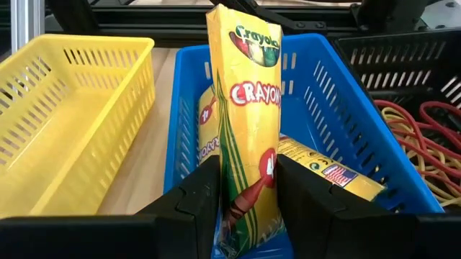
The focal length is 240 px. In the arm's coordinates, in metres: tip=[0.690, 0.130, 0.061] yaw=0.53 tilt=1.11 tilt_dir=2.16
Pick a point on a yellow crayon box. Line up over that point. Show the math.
Yellow crayon box: pixel (245, 108)
Spot straight below the gripper: (252, 167)
Gap right in the picture ≈ -0.001 m
Gap up in the picture ≈ 0.001 m
Picture right, in the arm's axes = (cos(yaw), sin(yaw)) = (cos(0.53), sin(0.53)) = (0.863, 0.506)
Picture up, in the arm's axes = (-sin(yaw), cos(yaw)) = (-0.506, 0.863)
Move = gap right * picture right + gap up * picture up = -0.001 * (0.863, 0.506) + 0.001 * (-0.506, 0.863) = (-0.001, 0.000) m
Goal = tip + move = (0.690, 0.130) + (-0.001, 0.000) = (0.689, 0.130) m
Distance to move = sqrt((-0.001)^2 + 0.000^2) = 0.001 m
Lined up to begin with (within 0.02 m)? 0.001 < 0.02, so yes
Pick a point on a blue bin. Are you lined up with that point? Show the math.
Blue bin: pixel (180, 122)
Spot straight below the gripper: (252, 167)
Gap right in the picture ≈ -0.040 m
Gap up in the picture ≈ 0.035 m
Picture right, in the arm's axes = (cos(yaw), sin(yaw)) = (cos(0.53), sin(0.53)) = (0.863, 0.506)
Picture up, in the arm's axes = (-sin(yaw), cos(yaw)) = (-0.506, 0.863)
Move = gap right * picture right + gap up * picture up = -0.040 * (0.863, 0.506) + 0.035 * (-0.506, 0.863) = (-0.052, 0.010) m
Goal = tip + move = (0.690, 0.130) + (-0.052, 0.010) = (0.638, 0.140) m
Distance to move = sqrt((-0.052)^2 + 0.010^2) = 0.053 m
Lined up (within 0.02 m)? 0.053 >= 0.02, so no
